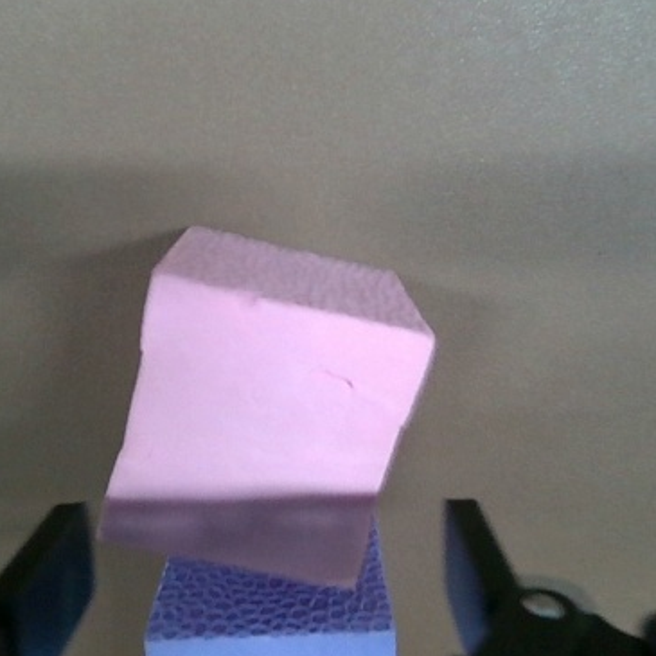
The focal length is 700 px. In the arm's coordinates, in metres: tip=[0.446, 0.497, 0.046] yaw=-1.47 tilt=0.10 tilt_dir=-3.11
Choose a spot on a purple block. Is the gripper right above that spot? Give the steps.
Purple block: pixel (268, 629)
Going straight down, the gripper lands at: (269, 518)
Gap right in the picture: about 0.001 m
Gap up in the picture: about -0.008 m
Picture right, in the arm's axes = (cos(yaw), sin(yaw)) = (cos(-1.47), sin(-1.47)) = (0.101, -0.995)
Picture up, in the arm's axes = (-sin(yaw), cos(yaw)) = (0.995, 0.101)
Move = gap right * picture right + gap up * picture up = 0.001 * (0.101, -0.995) + (-0.008) * (0.995, 0.101) = (-0.008, -0.002) m
New position = tip + move = (0.446, 0.497) + (-0.008, -0.002) = (0.438, 0.495) m
Distance to move = sqrt((-0.008)^2 + (-0.002)^2) = 0.008 m
Lined up (within 0.02 m)? 0.008 < 0.02, so yes
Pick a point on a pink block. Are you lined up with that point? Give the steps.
Pink block: pixel (272, 403)
Going straight down, the gripper lands at: (269, 518)
Gap right in the picture: about 0.002 m
Gap up in the picture: about 0.039 m
Picture right, in the arm's axes = (cos(yaw), sin(yaw)) = (cos(-1.47), sin(-1.47)) = (0.101, -0.995)
Picture up, in the arm's axes = (-sin(yaw), cos(yaw)) = (0.995, 0.101)
Move = gap right * picture right + gap up * picture up = 0.002 * (0.101, -0.995) + 0.039 * (0.995, 0.101) = (0.039, 0.002) m
New position = tip + move = (0.446, 0.497) + (0.039, 0.002) = (0.485, 0.499) m
Distance to move = sqrt(0.039^2 + 0.002^2) = 0.039 m
Lined up (within 0.02 m)? 0.039 >= 0.02, so no
